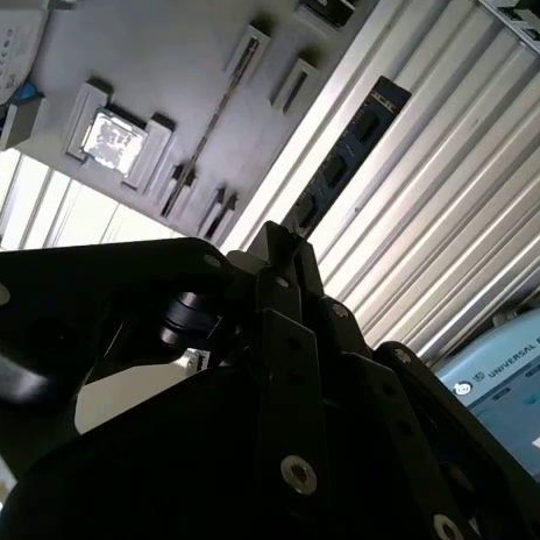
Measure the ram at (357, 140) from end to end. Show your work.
Real size ≈ 5.4 cm
Endpoints: (295, 231), (396, 85)
Size in pixels = sqrt((396 - 295)^2 + (231 - 85)^2) = 178 px
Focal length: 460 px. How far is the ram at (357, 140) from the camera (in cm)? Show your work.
Depth = focal length * real size / size in pixels = 460 * 5.4 / 178 = 14.0 cm
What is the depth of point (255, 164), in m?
0.339
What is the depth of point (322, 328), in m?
0.117
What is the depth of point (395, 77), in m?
0.312
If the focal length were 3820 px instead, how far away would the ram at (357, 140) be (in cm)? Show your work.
Depth = focal length * real size / size in pixels = 3820 * 5.4 / 178 = 115.9 cm
